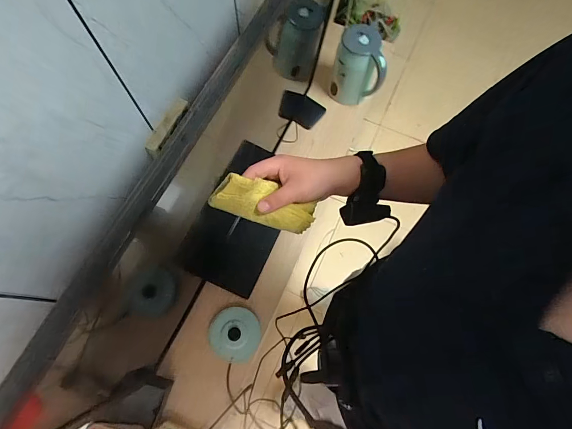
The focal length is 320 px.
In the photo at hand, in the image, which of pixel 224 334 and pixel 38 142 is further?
pixel 224 334

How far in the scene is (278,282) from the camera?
1.044 meters

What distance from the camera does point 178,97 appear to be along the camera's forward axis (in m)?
0.773

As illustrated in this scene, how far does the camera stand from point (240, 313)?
1005mm

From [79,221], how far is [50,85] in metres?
0.283

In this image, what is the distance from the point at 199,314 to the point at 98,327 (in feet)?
0.932

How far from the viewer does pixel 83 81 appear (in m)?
0.516

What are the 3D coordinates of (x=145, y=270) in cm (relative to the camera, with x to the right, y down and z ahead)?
(-41.7, 16.6, 96.4)

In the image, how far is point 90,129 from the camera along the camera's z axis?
57.1cm

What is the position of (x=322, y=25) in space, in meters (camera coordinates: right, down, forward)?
(0.135, -0.695, 1.188)

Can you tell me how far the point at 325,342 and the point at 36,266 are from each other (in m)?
0.540

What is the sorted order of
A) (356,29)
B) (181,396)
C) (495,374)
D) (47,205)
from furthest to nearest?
(356,29), (181,396), (47,205), (495,374)

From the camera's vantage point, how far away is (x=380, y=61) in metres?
1.069

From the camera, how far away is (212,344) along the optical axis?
95.5cm

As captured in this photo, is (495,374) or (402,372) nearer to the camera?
(495,374)

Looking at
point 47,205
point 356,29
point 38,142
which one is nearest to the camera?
point 38,142

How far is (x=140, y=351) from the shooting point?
3.240ft

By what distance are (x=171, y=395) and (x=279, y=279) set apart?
0.447 m

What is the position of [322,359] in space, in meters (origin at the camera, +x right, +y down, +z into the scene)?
(0.059, 0.234, 0.522)

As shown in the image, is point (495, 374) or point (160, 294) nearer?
point (495, 374)

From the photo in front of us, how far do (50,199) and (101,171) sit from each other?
111 mm

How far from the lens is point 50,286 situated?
644 millimetres

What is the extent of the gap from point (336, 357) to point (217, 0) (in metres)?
0.895
